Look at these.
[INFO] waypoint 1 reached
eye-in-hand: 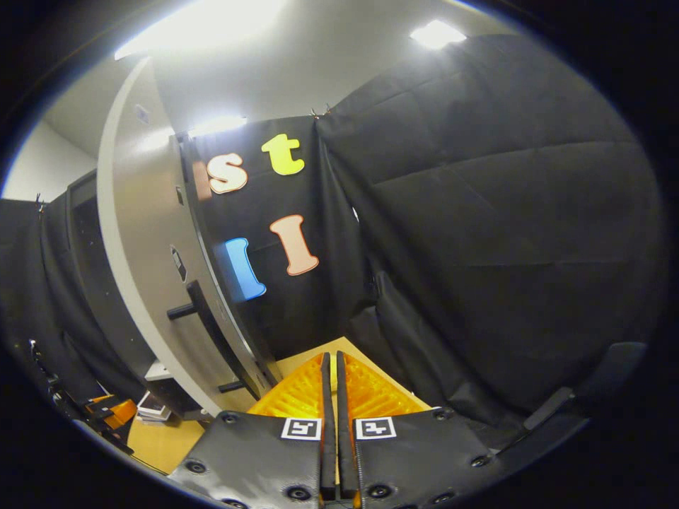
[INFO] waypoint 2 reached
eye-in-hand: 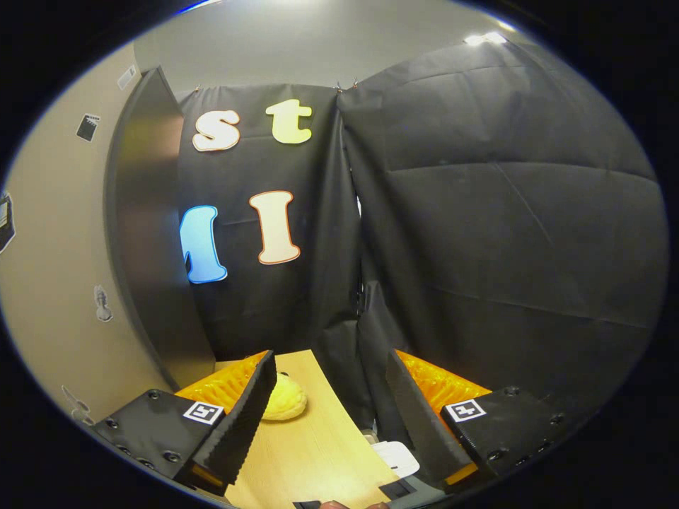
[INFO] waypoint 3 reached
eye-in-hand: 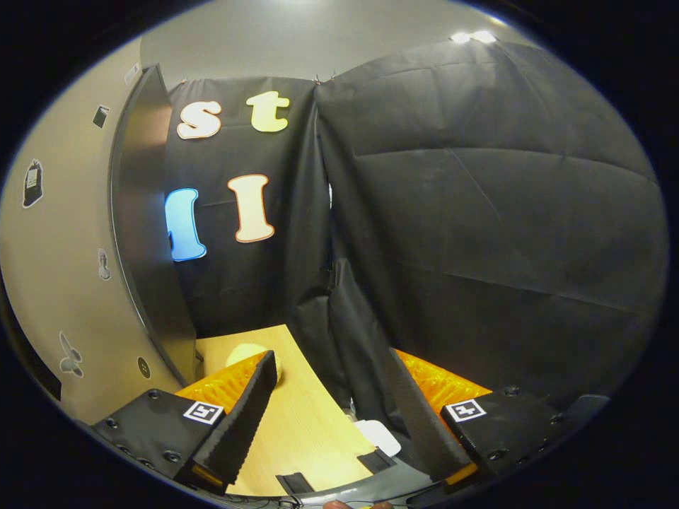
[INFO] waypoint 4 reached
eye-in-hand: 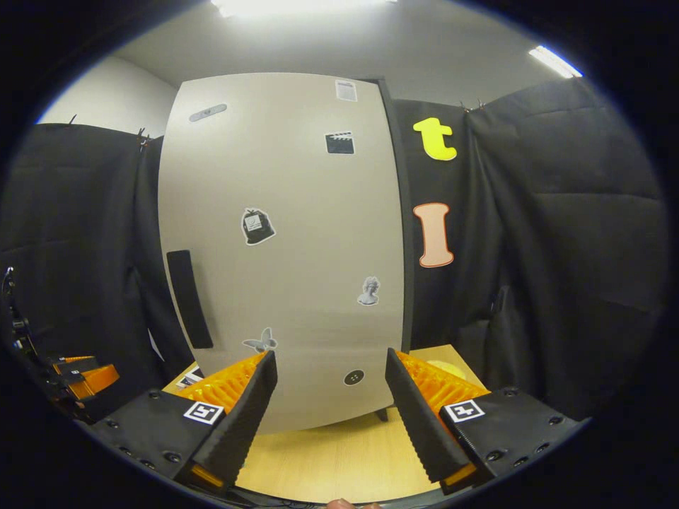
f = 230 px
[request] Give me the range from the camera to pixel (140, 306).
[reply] Estimated at 72.5 cm.
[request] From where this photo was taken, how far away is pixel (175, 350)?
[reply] About 82.3 cm from the camera.
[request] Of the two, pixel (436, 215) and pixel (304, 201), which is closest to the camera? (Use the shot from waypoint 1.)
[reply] Should be pixel (436, 215).
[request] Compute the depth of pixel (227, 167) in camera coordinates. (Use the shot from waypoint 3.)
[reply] About 77.4 cm.
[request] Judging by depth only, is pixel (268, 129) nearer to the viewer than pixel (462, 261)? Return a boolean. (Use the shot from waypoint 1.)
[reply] False
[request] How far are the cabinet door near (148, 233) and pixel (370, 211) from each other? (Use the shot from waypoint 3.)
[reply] Somewhere around 66.0 cm.
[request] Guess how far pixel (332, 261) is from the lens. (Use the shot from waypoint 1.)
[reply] Estimated at 115.7 cm.
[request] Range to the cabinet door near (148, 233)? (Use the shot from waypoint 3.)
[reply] I'd say 35.3 cm.
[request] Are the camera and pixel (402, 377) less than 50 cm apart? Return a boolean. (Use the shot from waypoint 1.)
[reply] False
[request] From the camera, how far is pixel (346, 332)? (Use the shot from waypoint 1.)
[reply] The camera is 119.9 cm from pixel (346, 332).
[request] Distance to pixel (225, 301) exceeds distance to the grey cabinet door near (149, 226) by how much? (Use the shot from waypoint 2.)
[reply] 47.5 cm.
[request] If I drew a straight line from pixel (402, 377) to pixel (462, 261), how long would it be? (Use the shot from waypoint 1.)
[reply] approx 92.1 cm
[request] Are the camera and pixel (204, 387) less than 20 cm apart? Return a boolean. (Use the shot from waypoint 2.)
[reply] True
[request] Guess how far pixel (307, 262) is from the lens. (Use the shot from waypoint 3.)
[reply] Approximately 99.5 cm.
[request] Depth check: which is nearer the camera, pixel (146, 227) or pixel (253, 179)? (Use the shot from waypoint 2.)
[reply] Pixel (146, 227) is closer.
